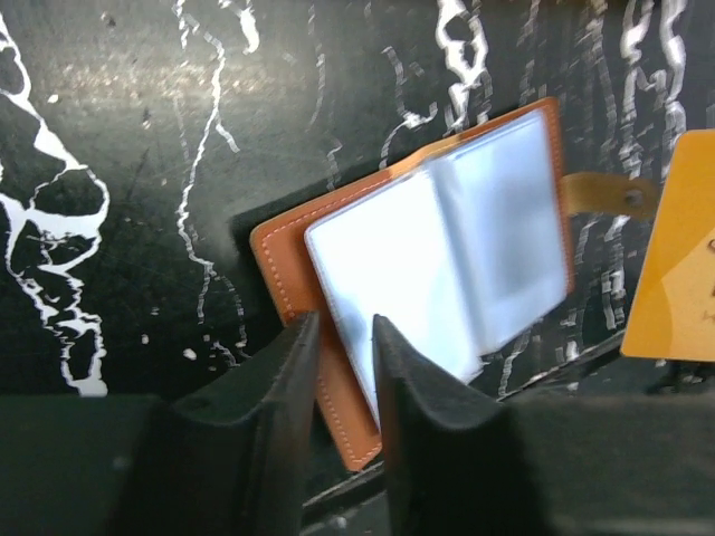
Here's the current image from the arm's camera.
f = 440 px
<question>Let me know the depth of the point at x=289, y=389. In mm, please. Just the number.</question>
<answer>88</answer>
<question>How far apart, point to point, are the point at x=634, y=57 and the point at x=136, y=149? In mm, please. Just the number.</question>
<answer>260</answer>
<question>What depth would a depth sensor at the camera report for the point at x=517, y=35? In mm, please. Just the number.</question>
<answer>192</answer>
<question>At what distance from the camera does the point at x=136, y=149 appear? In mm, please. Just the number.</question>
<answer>126</answer>
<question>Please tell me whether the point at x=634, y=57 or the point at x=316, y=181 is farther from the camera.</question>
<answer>point at x=634, y=57</answer>
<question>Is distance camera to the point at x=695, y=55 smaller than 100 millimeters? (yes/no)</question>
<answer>no</answer>
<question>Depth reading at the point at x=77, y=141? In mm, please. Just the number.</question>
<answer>119</answer>
